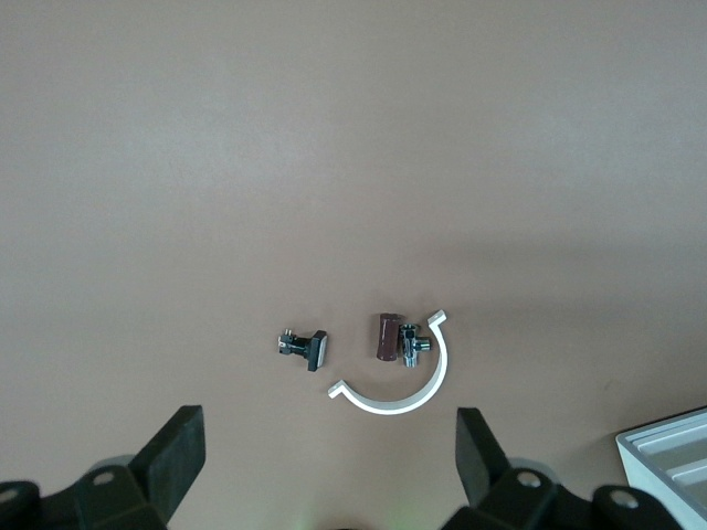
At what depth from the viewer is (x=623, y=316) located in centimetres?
59.8

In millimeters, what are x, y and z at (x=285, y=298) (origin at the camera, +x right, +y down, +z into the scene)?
(-99, 40, 596)

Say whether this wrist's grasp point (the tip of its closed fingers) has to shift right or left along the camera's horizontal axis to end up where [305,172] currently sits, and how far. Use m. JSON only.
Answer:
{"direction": "left", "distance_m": 0.058}

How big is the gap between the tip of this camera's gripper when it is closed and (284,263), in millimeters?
438

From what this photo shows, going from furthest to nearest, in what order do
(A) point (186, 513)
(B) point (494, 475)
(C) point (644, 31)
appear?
1. (A) point (186, 513)
2. (C) point (644, 31)
3. (B) point (494, 475)

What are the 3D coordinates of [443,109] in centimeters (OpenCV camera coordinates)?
(11.1, -20.6, 54.9)

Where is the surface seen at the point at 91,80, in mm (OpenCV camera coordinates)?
(-342, -244, 546)

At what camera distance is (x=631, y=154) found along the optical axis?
55.7cm

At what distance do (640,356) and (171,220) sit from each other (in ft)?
2.25

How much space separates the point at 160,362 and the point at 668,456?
74.1 cm

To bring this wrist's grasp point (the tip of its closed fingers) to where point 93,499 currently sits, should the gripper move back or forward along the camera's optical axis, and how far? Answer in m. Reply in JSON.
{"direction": "back", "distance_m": 0.067}

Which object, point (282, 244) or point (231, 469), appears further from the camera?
point (231, 469)

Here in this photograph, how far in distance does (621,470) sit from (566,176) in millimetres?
453

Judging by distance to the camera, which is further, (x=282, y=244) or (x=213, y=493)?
(x=213, y=493)

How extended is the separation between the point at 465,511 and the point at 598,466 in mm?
696

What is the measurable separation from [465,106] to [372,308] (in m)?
0.29

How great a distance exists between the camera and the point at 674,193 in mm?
567

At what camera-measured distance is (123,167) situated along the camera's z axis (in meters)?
0.56

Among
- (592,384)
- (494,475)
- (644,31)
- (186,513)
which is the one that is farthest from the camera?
(186,513)

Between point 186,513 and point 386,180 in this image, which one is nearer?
point 386,180

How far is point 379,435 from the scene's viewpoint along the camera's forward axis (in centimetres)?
63.2

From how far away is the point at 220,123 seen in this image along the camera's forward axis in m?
0.55

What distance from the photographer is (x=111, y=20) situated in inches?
20.98

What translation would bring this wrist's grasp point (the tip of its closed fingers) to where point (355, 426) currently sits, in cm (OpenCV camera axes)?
(0.8, 16.9, 46.6)

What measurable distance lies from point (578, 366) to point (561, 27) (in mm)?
454

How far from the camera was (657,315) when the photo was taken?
598 millimetres

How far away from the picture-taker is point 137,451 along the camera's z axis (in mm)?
640
